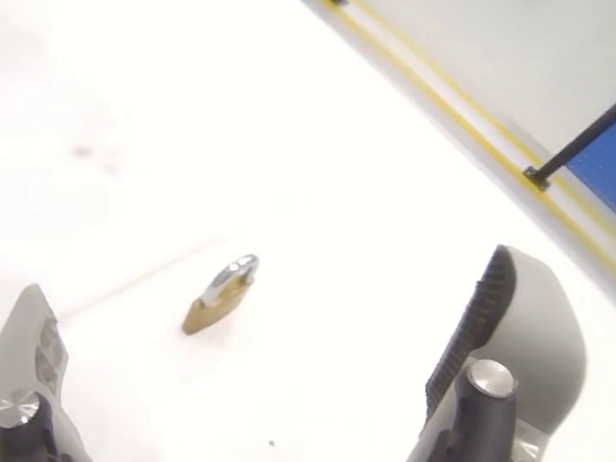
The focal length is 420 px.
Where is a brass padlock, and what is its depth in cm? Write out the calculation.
Position in the image: (235, 279)
Opposite edges: (188, 334), (256, 256)
Apparent size = sqrt((256 - 188)^2 + (334 - 256)^2) = 103 px
Real size ≈ 6.2 cm
Distance = focal length * real size / apparent size = 420 * 6.2 / 103 = 25.3 cm
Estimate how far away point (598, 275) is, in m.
1.684
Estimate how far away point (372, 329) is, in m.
0.312
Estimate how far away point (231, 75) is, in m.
0.426
